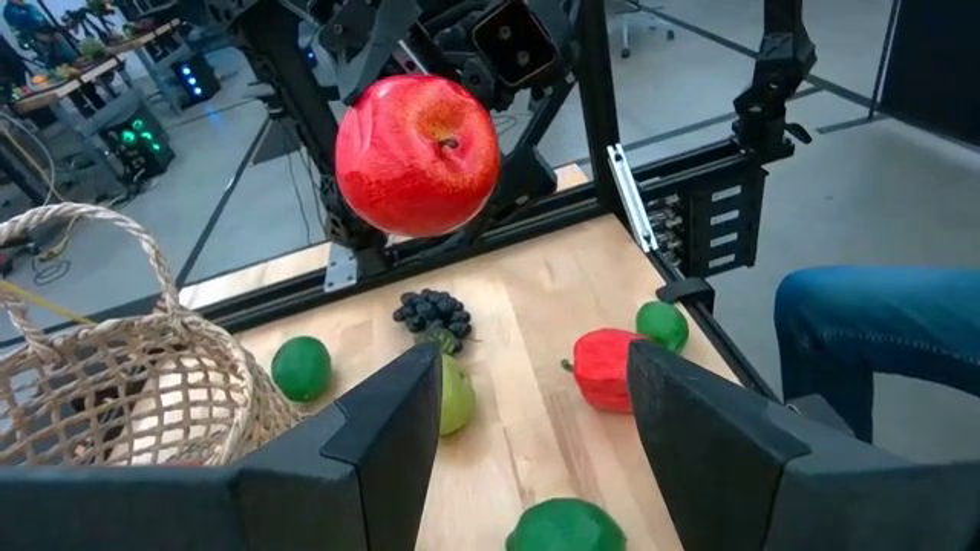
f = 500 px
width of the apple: 8cm
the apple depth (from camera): 22cm
